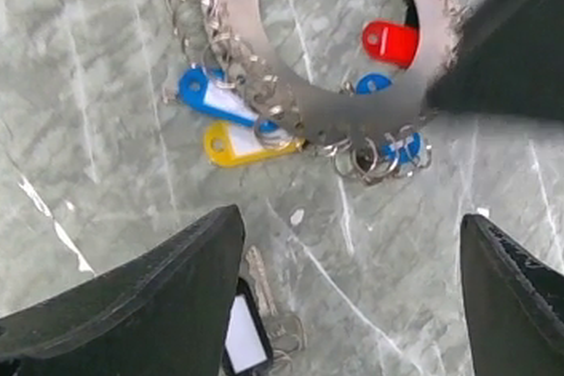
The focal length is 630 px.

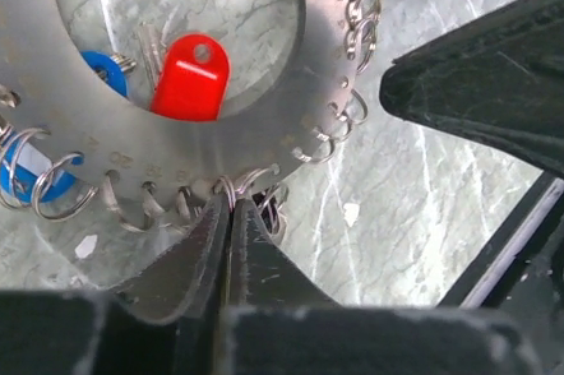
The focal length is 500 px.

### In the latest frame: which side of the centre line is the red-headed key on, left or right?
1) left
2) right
1)

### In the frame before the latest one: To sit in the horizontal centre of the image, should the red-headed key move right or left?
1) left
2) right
1)

